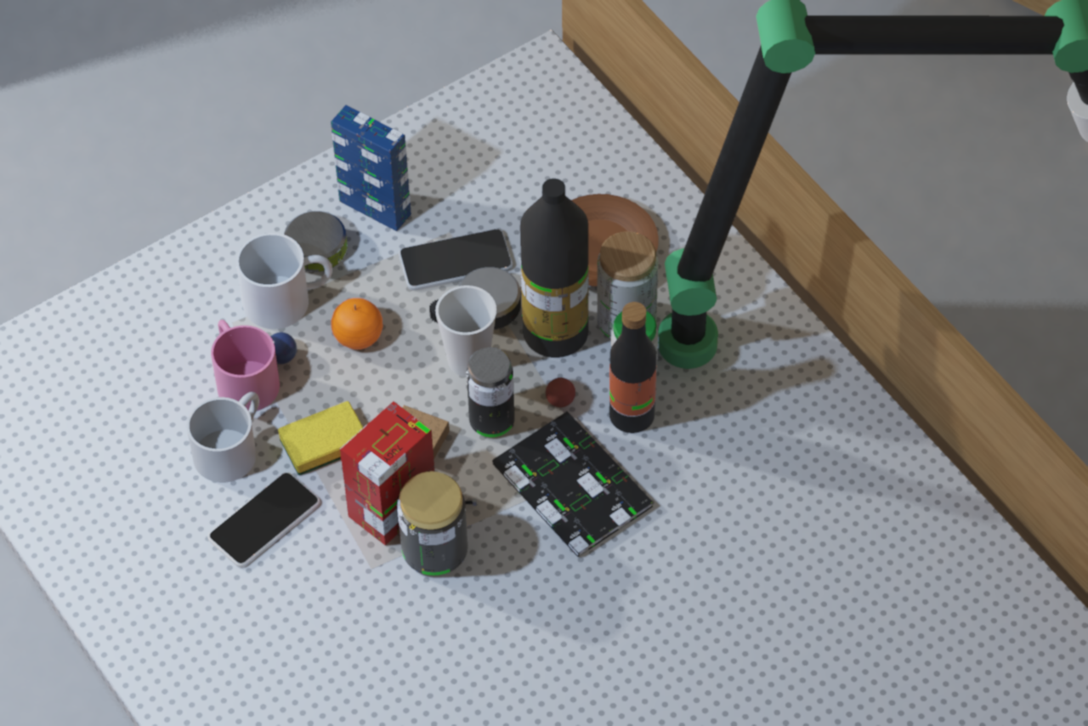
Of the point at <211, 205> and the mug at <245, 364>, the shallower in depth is the mug at <245, 364>.
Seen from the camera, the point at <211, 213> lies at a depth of 4.23 meters.
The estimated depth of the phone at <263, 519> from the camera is 3.93 meters.
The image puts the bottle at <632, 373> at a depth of 3.90 meters.
